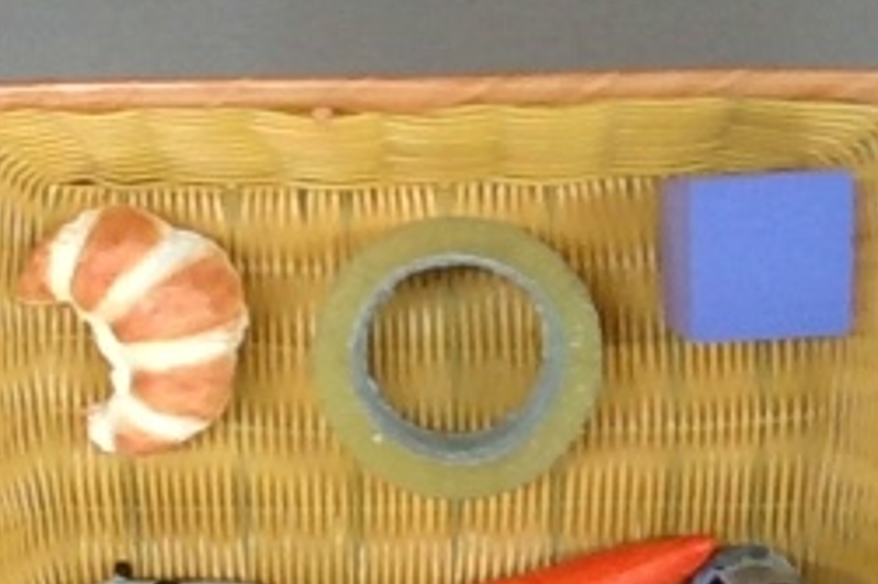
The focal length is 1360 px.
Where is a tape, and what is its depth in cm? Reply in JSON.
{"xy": [439, 463], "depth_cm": 53.1}
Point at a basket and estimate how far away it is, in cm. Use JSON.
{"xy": [809, 445], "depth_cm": 57.2}
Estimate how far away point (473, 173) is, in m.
0.555
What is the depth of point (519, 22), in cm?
55.5
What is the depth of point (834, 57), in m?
0.555
